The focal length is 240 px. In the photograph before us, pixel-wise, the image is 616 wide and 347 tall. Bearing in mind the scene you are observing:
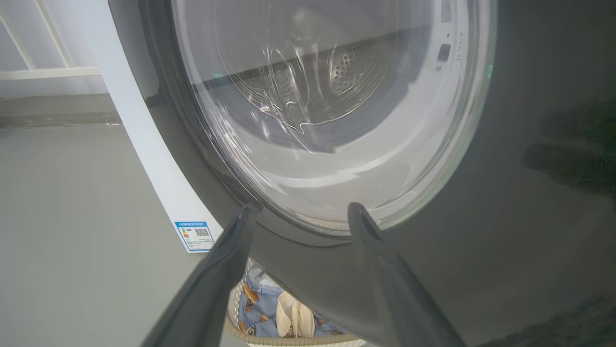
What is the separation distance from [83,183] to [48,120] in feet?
1.532

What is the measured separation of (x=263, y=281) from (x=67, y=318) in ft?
1.373

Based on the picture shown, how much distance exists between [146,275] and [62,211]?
390 mm

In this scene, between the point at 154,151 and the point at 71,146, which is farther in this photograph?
the point at 71,146

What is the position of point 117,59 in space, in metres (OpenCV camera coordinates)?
(-0.256, -0.147, 0.313)

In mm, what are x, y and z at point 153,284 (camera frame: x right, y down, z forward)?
(-343, 259, 524)

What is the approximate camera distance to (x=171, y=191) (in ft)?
1.476

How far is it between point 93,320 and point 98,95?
1001 millimetres

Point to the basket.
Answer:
(288, 339)

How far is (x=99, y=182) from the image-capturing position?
0.767 m

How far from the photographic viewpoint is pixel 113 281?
20.69 inches

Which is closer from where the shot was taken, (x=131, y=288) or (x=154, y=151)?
(x=154, y=151)

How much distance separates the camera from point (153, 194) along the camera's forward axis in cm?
73.4

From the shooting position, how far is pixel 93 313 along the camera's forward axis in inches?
18.49

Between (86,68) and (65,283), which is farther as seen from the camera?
(86,68)

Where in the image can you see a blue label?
(195, 235)

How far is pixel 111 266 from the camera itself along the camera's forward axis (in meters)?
0.554

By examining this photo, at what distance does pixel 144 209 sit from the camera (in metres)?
0.689

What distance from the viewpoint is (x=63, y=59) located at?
88.5 centimetres
